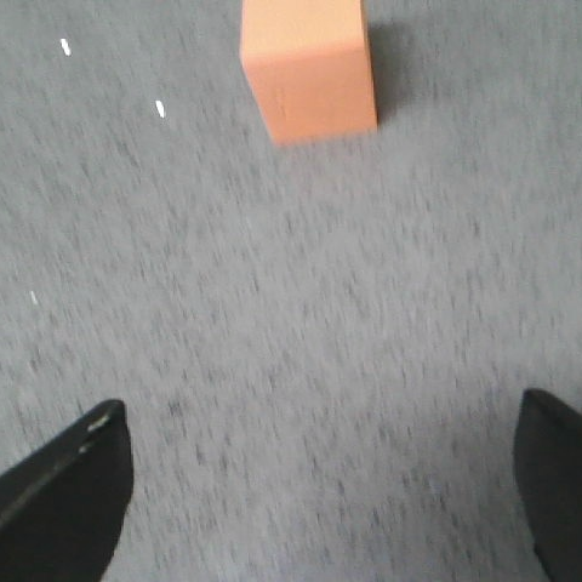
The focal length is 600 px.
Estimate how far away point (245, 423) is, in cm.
27.5
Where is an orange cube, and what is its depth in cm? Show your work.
Pixel: (304, 47)
Opposite edges: (247, 74), (370, 60)
Size in the image = √((370 − 247)² + (74 − 60)²) = 124 px
Actual size ≈ 6.0 cm
Depth = focal length × actual size ÷ size in the image = 600 × 6.0 ÷ 124 = 29.0 cm
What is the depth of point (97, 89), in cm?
39.2
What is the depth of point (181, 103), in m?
0.373
